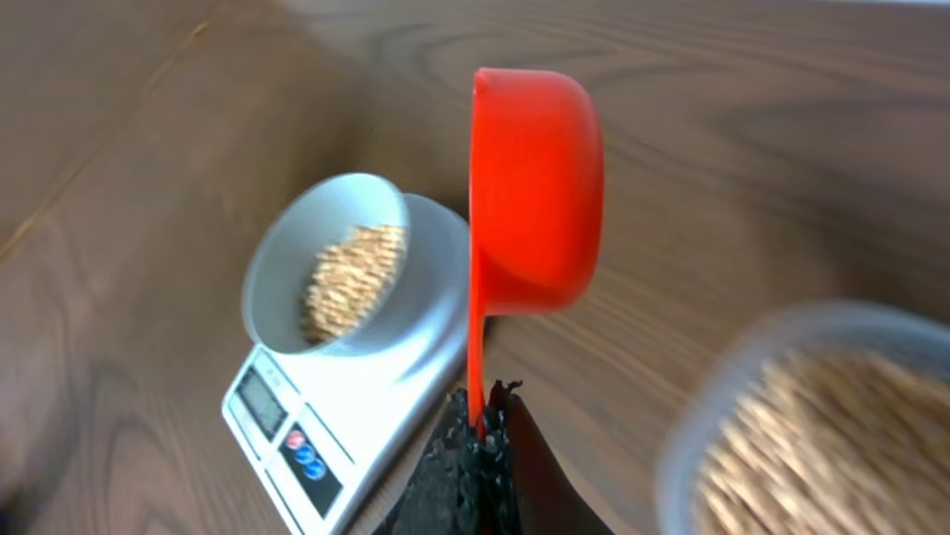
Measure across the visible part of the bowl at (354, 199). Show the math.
Actual span ≈ 12.0 cm
Edge pixels: (287, 355), (367, 174)
Span in the image = sqrt((367 - 287)^2 + (355 - 174)^2) = 198 px
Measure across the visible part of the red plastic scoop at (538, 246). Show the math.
Actual span ≈ 3.0 cm
Edge pixels: (470, 246), (598, 247)
Span in the image = sqrt((598 - 470)^2 + (247 - 246)^2) = 128 px
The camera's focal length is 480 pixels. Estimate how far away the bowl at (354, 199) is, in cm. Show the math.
Distance = focal length * actual span / span in the image = 480 * 12.0 / 198 = 29.1 cm
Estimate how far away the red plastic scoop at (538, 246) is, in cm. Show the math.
Distance = focal length * actual span / span in the image = 480 * 3.0 / 128 = 11.2 cm
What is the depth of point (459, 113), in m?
0.423
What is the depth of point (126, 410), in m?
0.457
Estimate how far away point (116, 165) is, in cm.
76.2
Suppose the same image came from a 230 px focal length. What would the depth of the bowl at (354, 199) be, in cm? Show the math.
Distance = focal length * actual span / span in the image = 230 * 12.0 / 198 = 13.9 cm
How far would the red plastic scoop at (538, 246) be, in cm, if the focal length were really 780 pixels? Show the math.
Distance = focal length * actual span / span in the image = 780 * 3.0 / 128 = 18.3 cm
